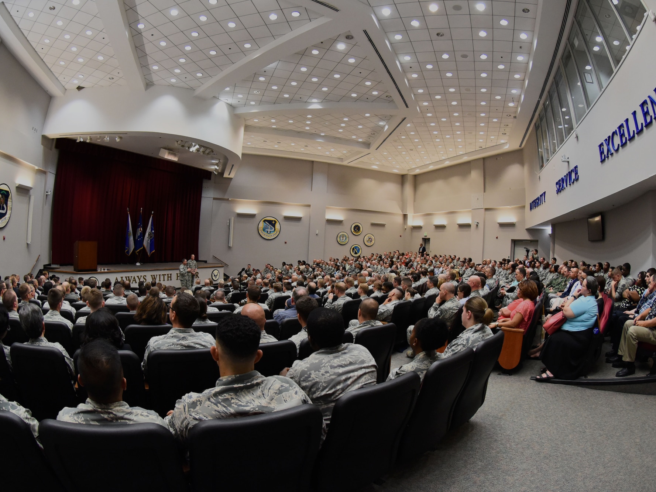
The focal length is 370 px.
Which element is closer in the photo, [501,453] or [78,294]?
[501,453]

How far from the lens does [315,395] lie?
1.73 meters

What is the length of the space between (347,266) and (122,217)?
8668mm

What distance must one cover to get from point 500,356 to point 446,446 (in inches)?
71.6

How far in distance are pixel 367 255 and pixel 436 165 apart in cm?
587

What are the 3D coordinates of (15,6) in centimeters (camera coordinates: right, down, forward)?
(-580, -444, 668)

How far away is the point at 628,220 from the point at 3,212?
1342cm

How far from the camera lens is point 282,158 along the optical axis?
17.8 m

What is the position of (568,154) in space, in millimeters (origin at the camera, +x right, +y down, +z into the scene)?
(5325, -2037, 8294)

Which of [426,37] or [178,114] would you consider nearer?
[426,37]

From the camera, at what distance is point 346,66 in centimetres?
908

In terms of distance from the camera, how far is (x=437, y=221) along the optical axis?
19.9m

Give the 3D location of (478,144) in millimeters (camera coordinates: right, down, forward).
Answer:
(6225, -4222, 15413)

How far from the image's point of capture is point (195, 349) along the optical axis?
89.2 inches

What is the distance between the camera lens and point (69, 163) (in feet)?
36.7

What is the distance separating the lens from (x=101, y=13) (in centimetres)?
665

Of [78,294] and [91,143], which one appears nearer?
[78,294]

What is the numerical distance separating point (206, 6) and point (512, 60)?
6632 millimetres

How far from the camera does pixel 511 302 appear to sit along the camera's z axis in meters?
4.40

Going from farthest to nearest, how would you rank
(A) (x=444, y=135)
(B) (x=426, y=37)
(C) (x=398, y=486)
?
(A) (x=444, y=135)
(B) (x=426, y=37)
(C) (x=398, y=486)

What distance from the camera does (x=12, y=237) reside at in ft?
29.0

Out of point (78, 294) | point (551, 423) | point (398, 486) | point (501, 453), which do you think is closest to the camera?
point (398, 486)

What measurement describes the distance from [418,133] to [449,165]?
18.9ft
